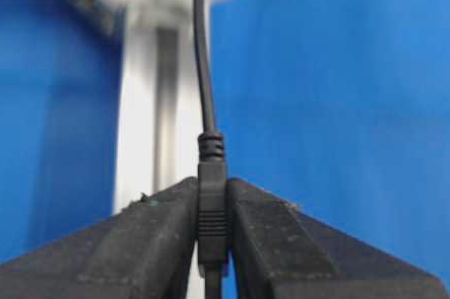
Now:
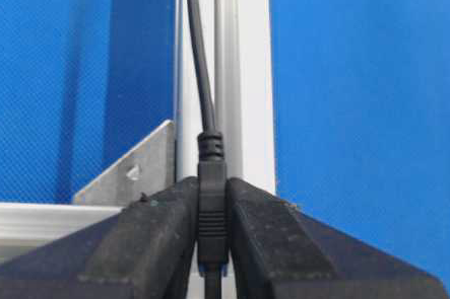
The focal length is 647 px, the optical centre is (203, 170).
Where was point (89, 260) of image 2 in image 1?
on the gripper
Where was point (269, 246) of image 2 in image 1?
on the gripper
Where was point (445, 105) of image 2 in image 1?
out of view
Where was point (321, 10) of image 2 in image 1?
out of view
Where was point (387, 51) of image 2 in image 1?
out of view
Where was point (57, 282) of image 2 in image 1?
on the gripper
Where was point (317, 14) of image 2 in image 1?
out of view
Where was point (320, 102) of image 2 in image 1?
out of view
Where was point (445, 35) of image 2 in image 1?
out of view
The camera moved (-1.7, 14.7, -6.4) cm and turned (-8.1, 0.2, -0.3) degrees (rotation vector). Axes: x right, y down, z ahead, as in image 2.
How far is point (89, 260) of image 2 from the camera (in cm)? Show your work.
Match in image 1: it moves with the camera, so can't triangulate
Estimated depth ≈ 8.4 cm
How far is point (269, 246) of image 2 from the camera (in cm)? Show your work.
Match in image 1: it moves with the camera, so can't triangulate
Estimated depth ≈ 9.3 cm
